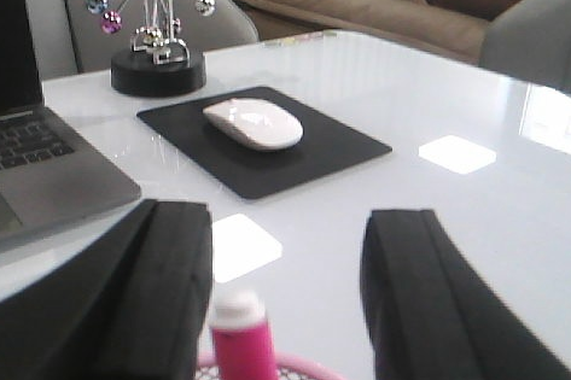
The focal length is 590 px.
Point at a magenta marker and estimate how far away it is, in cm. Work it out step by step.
Location: (239, 325)
Endpoints: (217, 362), (273, 351)
Size in the image = √((273 - 217)² + (362 - 351)²) = 57 px
True size ≈ 1.3 cm
Depth = focal length × true size / size in the image = 590 × 1.3 / 57 = 13.5 cm
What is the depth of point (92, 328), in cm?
7.7
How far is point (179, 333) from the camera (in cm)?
8.1
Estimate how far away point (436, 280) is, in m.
0.09
